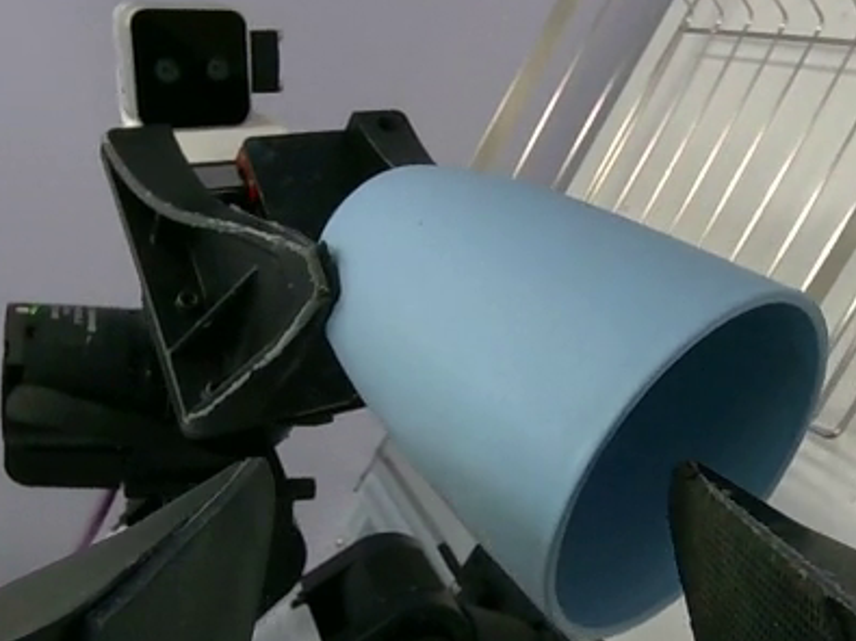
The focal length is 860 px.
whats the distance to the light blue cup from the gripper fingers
Roughly 2.5 cm
